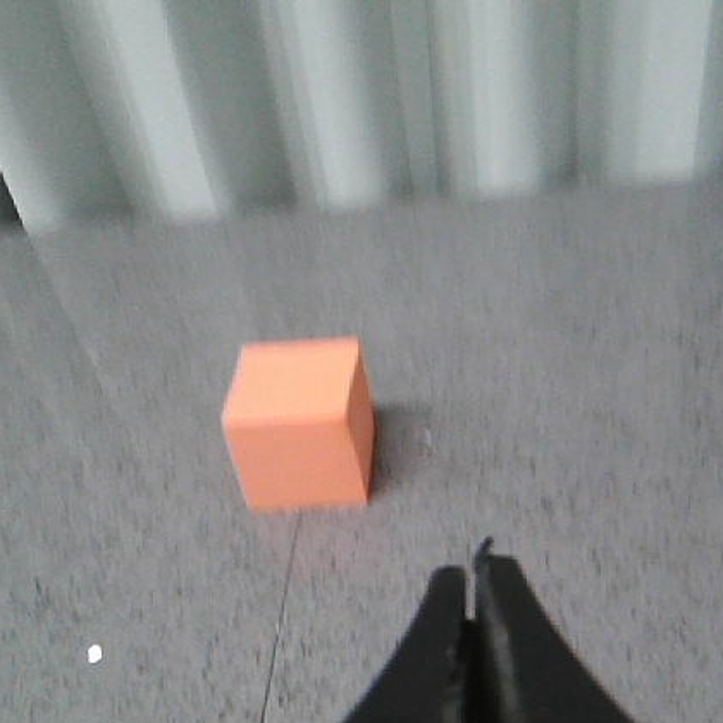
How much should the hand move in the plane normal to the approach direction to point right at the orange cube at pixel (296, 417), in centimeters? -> Left by 8.1 cm, down by 7.7 cm.
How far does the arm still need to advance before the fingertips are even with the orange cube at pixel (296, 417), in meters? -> 0.264 m.
